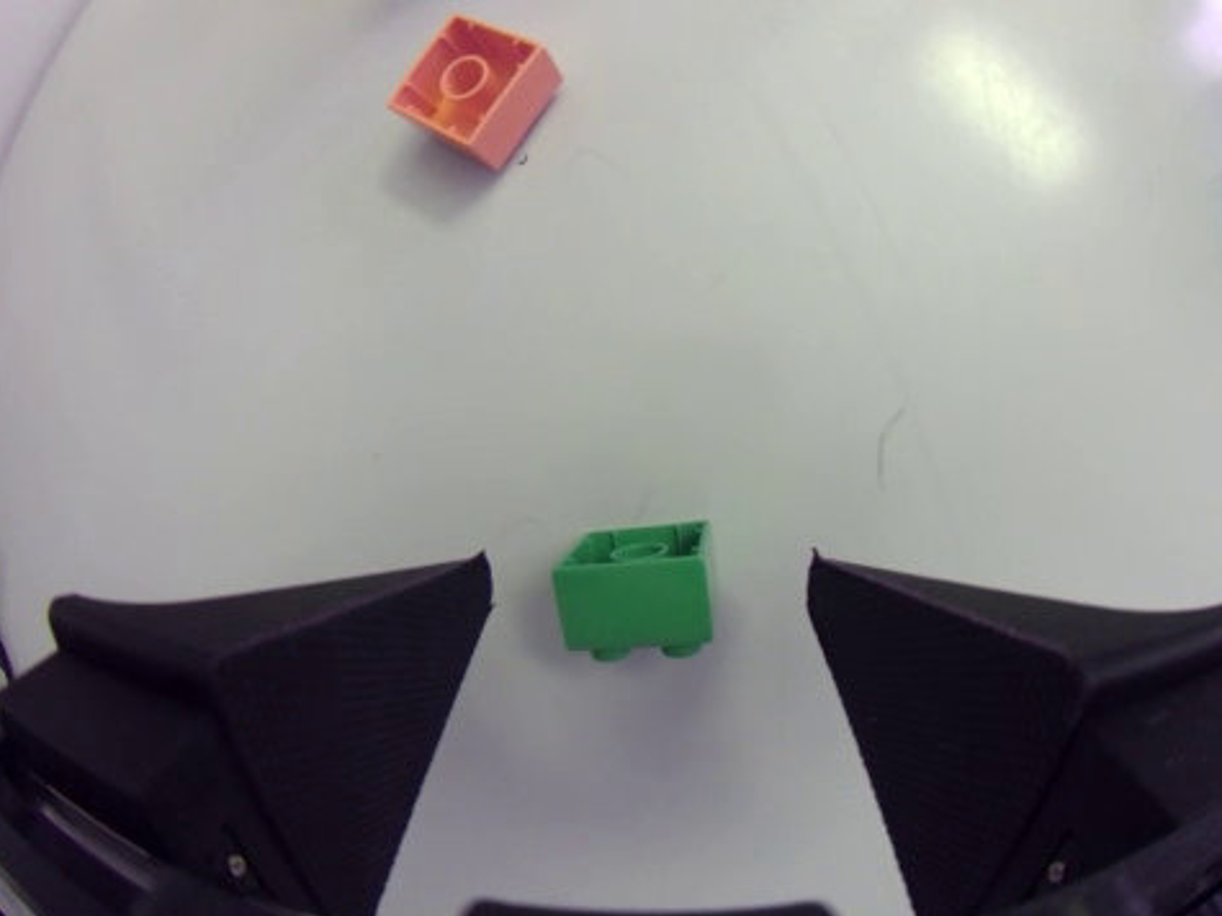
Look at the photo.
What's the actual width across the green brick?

Roughly 3.1cm.

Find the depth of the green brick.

Roughly 11.4cm.

